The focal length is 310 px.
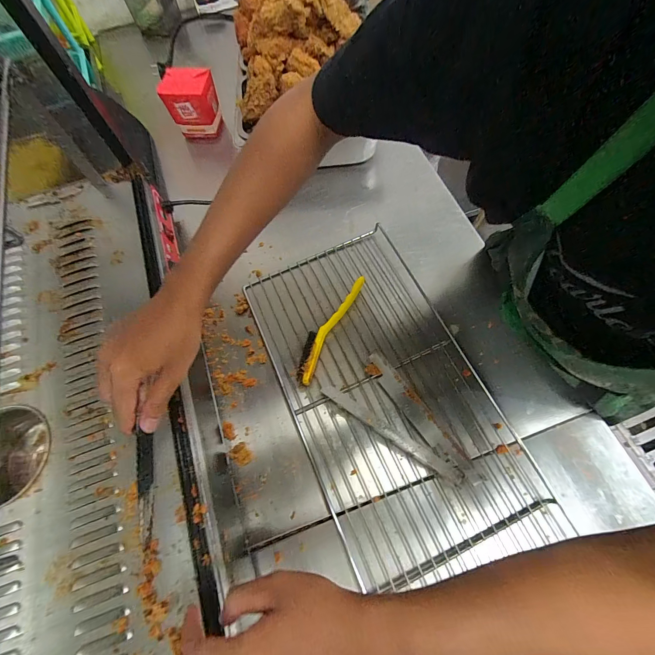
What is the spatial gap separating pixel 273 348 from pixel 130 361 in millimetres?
291

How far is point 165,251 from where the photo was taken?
1.773 feet

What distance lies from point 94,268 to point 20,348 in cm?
14.9

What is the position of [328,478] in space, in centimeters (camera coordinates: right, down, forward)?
(0.2, 23.4, 48.3)

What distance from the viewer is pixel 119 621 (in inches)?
12.61

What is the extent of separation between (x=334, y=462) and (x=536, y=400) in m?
0.347

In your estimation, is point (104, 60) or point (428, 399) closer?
point (428, 399)

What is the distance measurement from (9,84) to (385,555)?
0.795 meters

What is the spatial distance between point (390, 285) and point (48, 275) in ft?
1.877

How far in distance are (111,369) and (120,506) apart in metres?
0.195

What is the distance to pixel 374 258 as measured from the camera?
63.1 centimetres

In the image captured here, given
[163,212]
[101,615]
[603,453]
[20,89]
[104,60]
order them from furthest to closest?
[104,60]
[163,212]
[603,453]
[20,89]
[101,615]

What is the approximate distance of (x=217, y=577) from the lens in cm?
32.5

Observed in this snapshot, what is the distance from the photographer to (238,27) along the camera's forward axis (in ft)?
2.265

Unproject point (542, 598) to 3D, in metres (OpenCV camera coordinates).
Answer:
(0.157, 0.199, 0.229)

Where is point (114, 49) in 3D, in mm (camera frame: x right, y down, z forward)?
(-625, -818, 919)

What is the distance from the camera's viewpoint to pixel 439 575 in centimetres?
41.2

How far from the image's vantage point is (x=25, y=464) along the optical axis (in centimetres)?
44.8

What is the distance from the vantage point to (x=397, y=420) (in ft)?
1.636

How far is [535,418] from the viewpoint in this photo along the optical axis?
505 mm

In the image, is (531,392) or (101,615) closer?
(101,615)

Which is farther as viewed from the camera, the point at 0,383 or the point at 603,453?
the point at 603,453

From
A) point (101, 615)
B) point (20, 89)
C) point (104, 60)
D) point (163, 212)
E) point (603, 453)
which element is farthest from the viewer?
point (104, 60)
